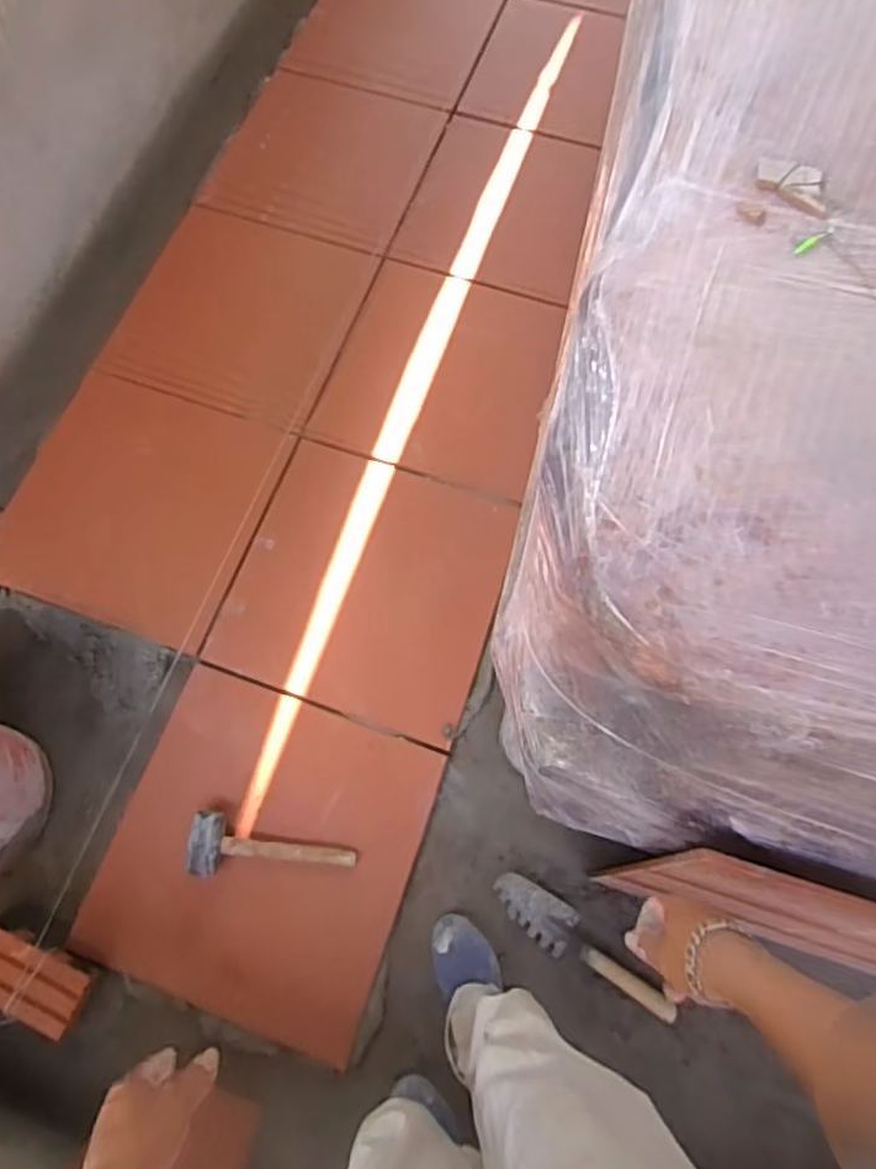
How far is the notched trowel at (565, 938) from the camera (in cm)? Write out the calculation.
Edge pixels: (506, 872), (668, 1024)
Real size parallel to the image plane ≈ 36.6 cm
Apparent size = √((668 − 506)² + (1024 − 872)²) = 222 px
Focal length ≈ 720 px
Distance = focal length × real size ÷ apparent size = 720 × 36.6 ÷ 222 = 118.7 cm
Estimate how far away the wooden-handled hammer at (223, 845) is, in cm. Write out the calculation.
Edge pixels: (186, 851), (357, 853)
Real size parallel to the image plane ≈ 29.3 cm
Apparent size = √((357 − 186)² + (853 − 851)²) = 171 px
Distance = focal length × real size ÷ apparent size = 720 × 29.3 ÷ 171 = 123.4 cm
